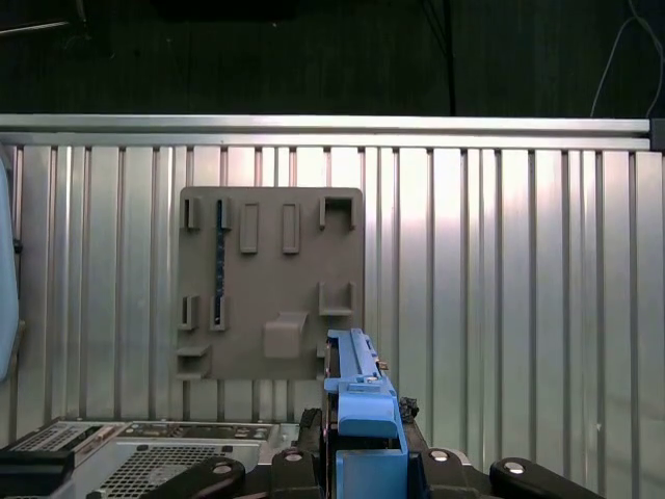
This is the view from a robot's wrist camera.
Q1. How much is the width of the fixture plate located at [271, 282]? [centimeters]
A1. Somewhere near 20.9 cm.

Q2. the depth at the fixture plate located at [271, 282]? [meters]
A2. 0.457 m from the camera.

